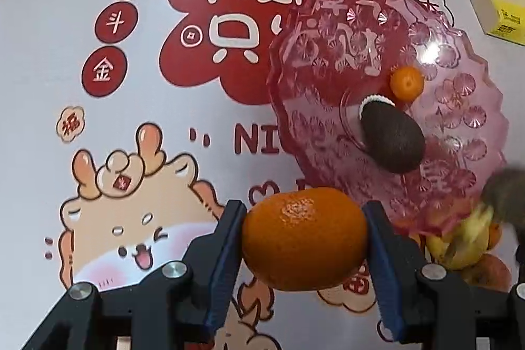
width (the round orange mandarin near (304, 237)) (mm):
42
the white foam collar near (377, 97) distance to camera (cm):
34.0
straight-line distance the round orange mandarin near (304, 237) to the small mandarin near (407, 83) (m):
0.296
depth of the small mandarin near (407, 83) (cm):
35.1
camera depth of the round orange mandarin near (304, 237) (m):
0.094
